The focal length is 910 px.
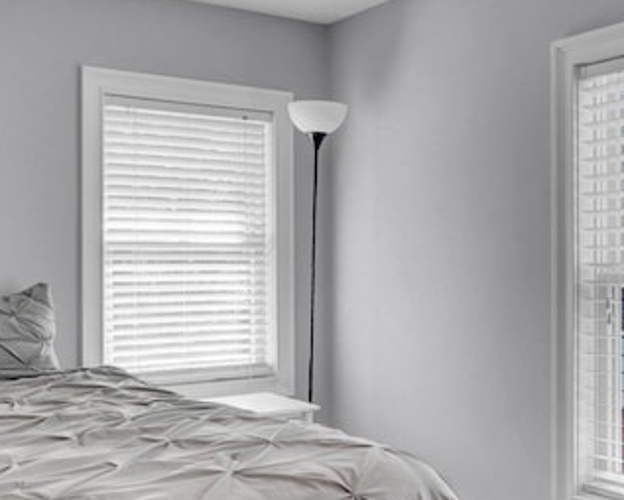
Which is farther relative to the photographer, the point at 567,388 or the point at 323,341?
the point at 323,341

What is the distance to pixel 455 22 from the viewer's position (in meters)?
3.93

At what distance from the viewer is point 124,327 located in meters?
4.18

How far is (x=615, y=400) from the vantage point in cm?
329

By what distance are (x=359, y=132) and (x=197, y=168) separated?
0.81 meters

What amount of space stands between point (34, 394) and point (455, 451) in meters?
1.87

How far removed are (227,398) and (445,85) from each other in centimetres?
177

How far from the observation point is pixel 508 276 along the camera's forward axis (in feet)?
12.0

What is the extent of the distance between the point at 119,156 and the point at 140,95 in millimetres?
294

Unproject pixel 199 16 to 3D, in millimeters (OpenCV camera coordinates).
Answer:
(-530, -1106, 4380)

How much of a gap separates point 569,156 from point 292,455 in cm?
197

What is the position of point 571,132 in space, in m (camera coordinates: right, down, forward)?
(0.97, -0.44, 3.39)

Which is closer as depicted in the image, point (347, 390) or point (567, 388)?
point (567, 388)

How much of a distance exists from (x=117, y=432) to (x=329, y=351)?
8.39 ft

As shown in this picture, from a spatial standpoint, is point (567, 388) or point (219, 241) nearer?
point (567, 388)

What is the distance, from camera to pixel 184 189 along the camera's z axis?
434cm

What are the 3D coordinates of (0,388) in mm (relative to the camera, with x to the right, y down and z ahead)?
(-1002, 449, 2996)

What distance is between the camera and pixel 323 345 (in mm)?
4700

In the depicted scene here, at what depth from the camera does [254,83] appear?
4.53 m

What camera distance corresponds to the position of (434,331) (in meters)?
4.03

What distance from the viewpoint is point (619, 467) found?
3.25 metres
